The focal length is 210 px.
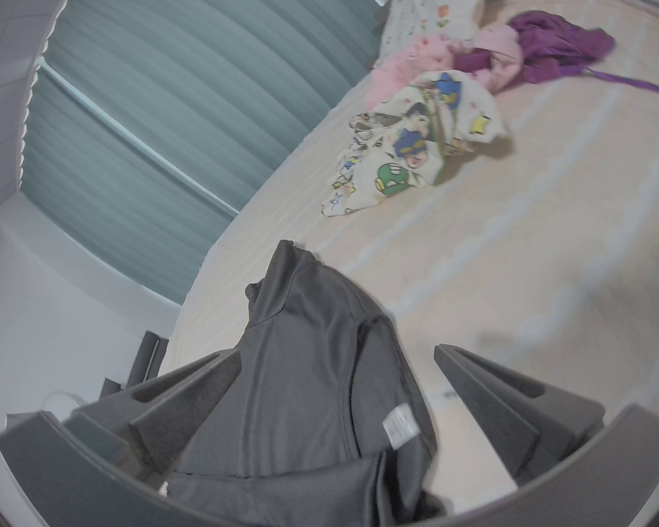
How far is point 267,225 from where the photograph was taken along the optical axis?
1.993ft

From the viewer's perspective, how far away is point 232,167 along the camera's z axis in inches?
53.91

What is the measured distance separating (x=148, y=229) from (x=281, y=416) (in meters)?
2.099

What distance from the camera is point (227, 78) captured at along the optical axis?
0.970m

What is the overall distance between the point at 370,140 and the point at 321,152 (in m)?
0.348

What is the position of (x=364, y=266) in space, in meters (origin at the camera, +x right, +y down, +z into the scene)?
(0.038, 0.004, 0.234)

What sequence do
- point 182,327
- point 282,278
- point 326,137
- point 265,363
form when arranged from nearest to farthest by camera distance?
point 265,363 → point 282,278 → point 326,137 → point 182,327

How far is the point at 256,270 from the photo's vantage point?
0.481 meters

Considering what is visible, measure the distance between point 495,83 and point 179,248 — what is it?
88.29 inches

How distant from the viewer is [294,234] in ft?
1.382

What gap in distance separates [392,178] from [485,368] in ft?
0.724

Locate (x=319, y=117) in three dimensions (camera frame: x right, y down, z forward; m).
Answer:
(-0.069, -0.975, 1.237)

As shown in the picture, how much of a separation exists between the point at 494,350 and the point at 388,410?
0.085 m

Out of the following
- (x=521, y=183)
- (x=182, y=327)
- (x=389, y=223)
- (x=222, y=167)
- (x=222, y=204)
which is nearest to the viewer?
(x=521, y=183)

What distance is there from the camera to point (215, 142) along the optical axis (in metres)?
1.231

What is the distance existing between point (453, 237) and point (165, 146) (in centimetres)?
181.6

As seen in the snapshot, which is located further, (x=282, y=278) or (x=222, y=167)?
(x=222, y=167)

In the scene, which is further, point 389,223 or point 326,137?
point 326,137

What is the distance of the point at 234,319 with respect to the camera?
1.404 ft

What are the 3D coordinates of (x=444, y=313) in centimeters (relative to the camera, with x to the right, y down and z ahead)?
(8.5, 3.8, 14.7)

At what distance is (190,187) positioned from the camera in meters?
1.401

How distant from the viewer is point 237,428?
234 mm
